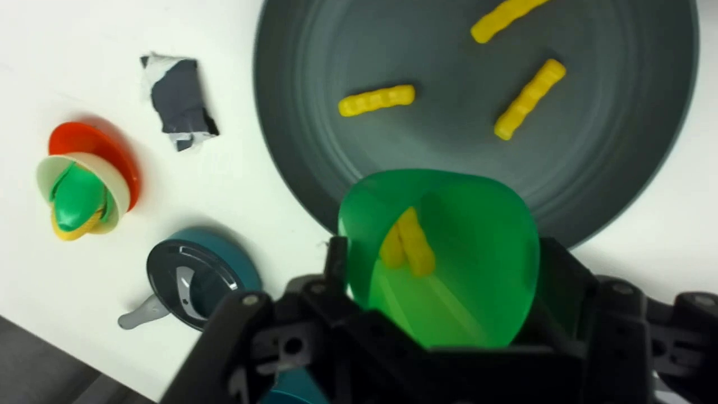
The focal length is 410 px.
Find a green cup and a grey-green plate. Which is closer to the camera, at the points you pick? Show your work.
Green cup: pixel (457, 307), depth ≈ 17.9 cm
Grey-green plate: pixel (343, 48), depth ≈ 28.2 cm
Depths: 17.9 < 28.2
Answer: green cup
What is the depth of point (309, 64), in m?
0.291
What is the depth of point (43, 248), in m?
0.473
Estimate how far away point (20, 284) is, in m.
0.519
